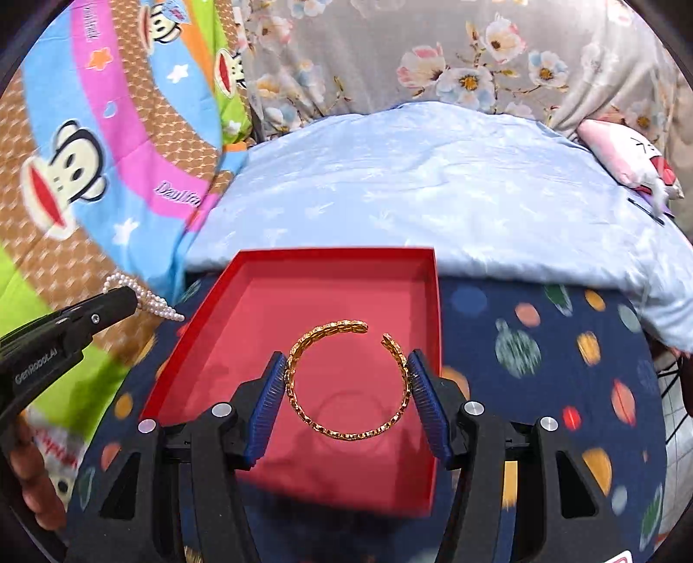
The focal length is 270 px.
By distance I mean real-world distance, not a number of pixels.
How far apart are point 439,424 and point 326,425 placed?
0.155m

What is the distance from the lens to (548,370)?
0.198 meters

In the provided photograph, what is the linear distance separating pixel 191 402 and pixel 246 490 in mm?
114

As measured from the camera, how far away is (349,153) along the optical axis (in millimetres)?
584

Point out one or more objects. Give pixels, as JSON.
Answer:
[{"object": "gold bangle", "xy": [347, 381]}]

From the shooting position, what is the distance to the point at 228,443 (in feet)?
0.209

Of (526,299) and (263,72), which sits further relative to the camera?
(263,72)

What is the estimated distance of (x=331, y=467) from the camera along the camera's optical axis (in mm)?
177

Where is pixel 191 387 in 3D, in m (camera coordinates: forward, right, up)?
(0.238, -0.166, -0.102)

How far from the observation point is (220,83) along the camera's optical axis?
1.934 feet

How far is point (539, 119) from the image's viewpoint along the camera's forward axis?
65.6 cm

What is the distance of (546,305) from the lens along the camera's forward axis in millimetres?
253

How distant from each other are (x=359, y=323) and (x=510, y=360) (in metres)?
0.175

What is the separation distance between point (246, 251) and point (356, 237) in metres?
0.141

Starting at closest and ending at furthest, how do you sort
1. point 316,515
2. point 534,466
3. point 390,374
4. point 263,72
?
point 534,466
point 316,515
point 390,374
point 263,72

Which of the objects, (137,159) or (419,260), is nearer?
(419,260)

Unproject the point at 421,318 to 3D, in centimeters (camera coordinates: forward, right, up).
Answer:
(26.8, 7.5, -2.8)

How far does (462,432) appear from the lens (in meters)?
0.069
